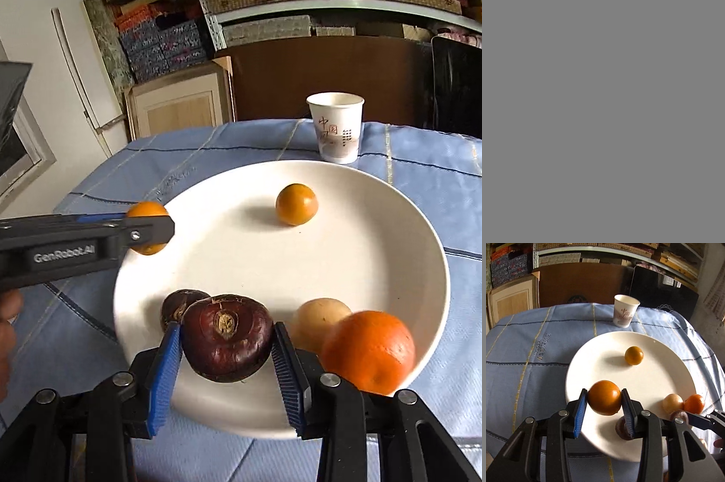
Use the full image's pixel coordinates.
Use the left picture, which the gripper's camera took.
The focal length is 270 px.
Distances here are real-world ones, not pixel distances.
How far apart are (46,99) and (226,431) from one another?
148.1cm

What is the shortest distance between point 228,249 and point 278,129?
0.943 feet

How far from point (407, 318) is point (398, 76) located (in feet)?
3.553

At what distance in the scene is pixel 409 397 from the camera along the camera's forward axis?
63 mm

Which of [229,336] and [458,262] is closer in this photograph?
[229,336]

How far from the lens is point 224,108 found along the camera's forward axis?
1.113 m

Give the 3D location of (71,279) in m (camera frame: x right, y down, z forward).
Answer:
(-0.204, 0.044, 0.273)

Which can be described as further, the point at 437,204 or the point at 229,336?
the point at 437,204

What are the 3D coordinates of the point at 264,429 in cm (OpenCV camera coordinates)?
(1.3, 8.9, 10.5)

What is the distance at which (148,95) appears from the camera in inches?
47.81

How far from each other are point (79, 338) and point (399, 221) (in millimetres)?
309

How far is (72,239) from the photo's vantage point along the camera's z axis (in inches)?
3.43

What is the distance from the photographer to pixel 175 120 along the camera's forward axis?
48.56 inches

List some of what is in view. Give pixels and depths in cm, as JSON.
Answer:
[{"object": "small orange fruit", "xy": [296, 204], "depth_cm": 22.6}, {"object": "paper cup", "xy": [337, 128], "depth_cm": 29.2}, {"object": "dark maroon fruit", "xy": [228, 337], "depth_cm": 10.6}, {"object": "pale tan fruit", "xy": [317, 318], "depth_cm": 14.2}]

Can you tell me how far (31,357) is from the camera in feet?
0.655

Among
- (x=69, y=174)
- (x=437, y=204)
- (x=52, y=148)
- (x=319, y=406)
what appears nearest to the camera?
(x=319, y=406)

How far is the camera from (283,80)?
1002 millimetres

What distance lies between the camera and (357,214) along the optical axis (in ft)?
0.772
